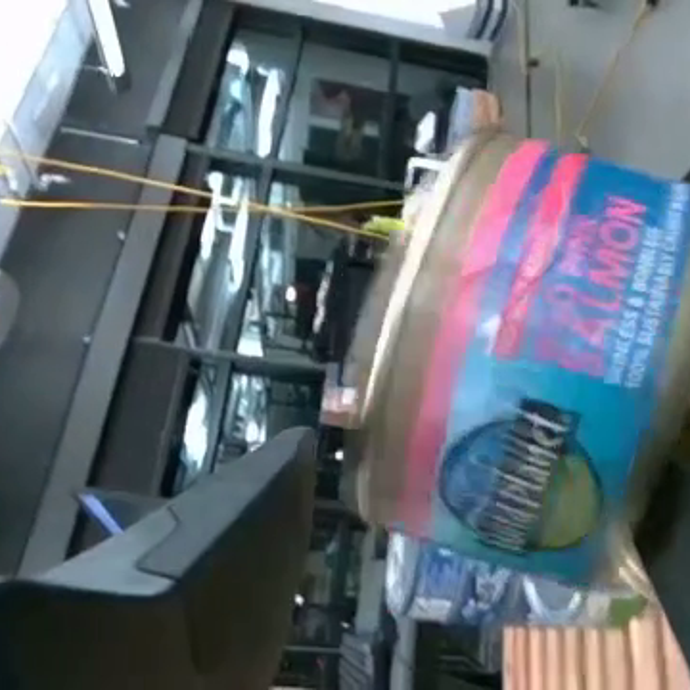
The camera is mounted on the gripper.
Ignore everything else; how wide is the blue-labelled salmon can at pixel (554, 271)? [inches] 1.8 in.
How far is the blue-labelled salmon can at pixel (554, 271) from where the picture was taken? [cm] 9.0 cm.
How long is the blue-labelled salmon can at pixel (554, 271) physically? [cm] 6.6 cm.
